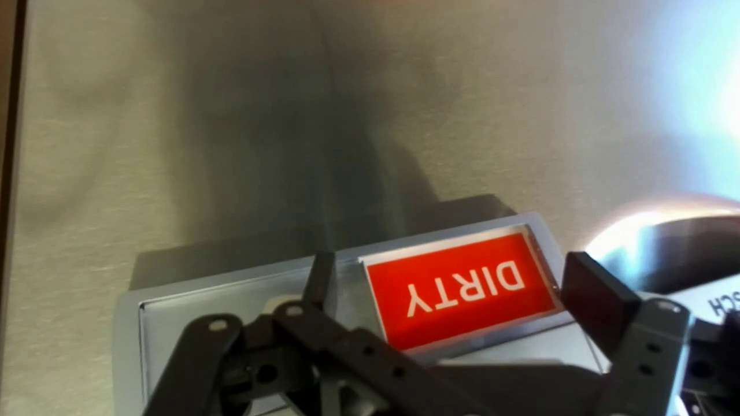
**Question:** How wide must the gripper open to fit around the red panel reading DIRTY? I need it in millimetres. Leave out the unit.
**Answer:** 35

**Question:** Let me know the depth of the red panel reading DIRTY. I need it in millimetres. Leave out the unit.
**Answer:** 176

